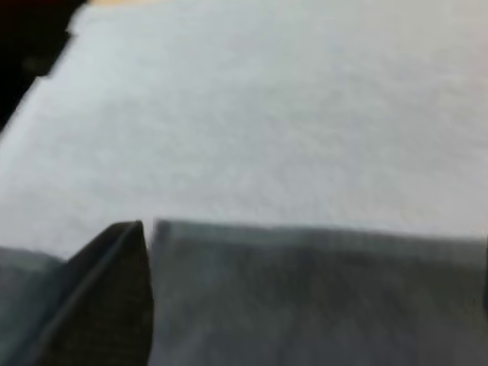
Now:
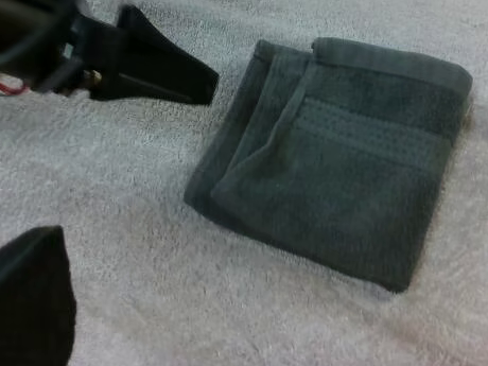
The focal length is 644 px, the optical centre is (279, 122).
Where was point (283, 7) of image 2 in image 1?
[325, 201]
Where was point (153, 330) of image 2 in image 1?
out of view
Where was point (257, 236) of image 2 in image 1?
out of view
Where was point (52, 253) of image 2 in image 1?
on the gripper
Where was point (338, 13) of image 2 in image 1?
[383, 196]
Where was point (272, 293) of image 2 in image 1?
out of view
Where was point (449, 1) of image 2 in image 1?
out of view
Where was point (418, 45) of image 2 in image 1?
[478, 219]
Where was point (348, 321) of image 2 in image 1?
out of view
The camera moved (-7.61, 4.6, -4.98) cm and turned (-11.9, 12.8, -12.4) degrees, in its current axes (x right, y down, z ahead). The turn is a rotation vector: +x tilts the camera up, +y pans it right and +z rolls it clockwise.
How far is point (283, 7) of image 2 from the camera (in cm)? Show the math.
Match in image 1: (325, 201)
Lens distortion: small
Without the rotation = (325, 201) rotated by (11.9, -12.8, 12.4) degrees = (177, 60)
Shift in x = 177 − 283 = -106 px
Pixels from centre = 177 − 279 = -102 px
Depth = (focal length × move right − pixels from centre × move ahead) ÷ shift = (644 × (-7.61) − (-102) × (-4.98)) ÷ (-106) = (-4900.84 − 507.96) ÷ (-106) = -5408.8 ÷ (-106) = 51.0 cm
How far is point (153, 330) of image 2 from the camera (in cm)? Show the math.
Match in image 1: out of view, so can't triangulate
Depth ≈ 41.5 cm
